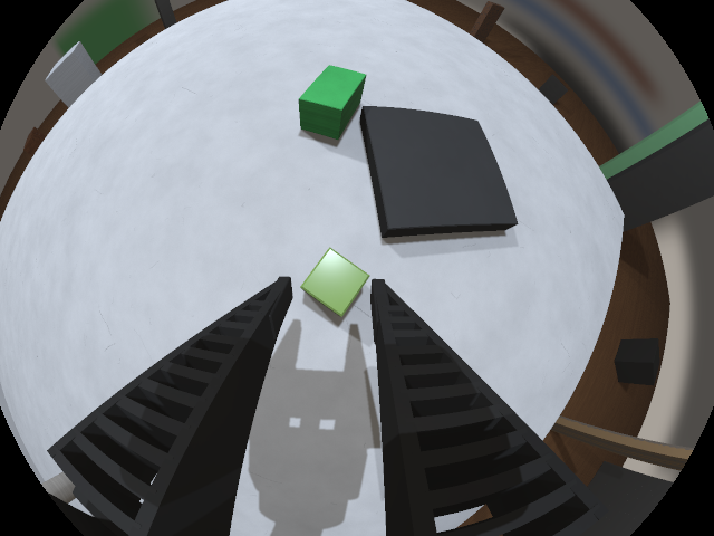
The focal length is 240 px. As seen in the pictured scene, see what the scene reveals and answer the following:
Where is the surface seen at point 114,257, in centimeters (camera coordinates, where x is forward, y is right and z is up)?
(15.1, -24.6, 1.1)

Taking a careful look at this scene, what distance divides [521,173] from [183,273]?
381mm

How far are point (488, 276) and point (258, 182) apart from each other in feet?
0.735

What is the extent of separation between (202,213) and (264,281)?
0.283ft

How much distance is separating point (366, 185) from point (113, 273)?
0.268m

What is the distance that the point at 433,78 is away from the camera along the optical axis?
247mm

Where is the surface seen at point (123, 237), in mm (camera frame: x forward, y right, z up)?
(156, -236, 31)

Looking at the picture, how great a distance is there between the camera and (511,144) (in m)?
0.243

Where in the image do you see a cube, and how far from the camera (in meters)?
(335, 281), 0.147 meters

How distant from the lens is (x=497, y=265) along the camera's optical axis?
203 millimetres

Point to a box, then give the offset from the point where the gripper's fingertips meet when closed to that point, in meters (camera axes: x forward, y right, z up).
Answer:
[433, 173], offset (0.078, 0.077, 0.090)

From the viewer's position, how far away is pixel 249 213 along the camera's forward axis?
17.9 cm

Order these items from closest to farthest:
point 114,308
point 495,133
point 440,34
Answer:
point 114,308 < point 495,133 < point 440,34

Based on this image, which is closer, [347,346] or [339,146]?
[347,346]

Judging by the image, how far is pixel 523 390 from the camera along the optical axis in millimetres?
185

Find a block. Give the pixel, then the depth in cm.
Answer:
(331,101), 16.4 cm

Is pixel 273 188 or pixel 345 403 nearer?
pixel 345 403

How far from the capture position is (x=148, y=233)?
162 mm

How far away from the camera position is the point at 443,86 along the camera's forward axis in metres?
0.246

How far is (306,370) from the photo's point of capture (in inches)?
6.47
